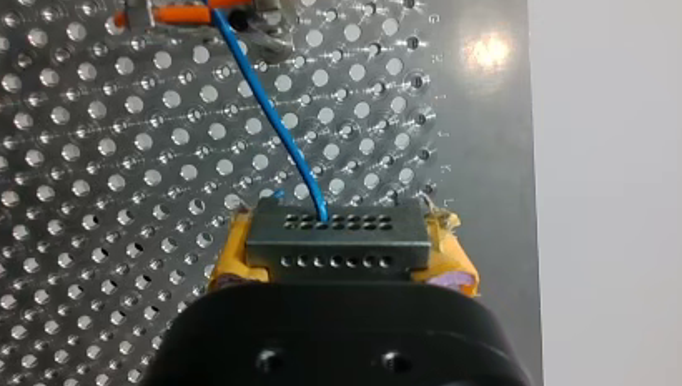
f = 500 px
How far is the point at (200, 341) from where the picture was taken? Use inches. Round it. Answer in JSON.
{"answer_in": 3}
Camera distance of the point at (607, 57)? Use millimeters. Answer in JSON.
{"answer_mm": 317}
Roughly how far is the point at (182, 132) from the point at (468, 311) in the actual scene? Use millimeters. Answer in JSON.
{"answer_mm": 226}
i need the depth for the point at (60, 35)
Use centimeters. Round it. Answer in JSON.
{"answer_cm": 26}
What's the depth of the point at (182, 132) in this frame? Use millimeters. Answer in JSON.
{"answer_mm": 278}
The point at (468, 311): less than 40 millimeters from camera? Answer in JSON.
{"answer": false}
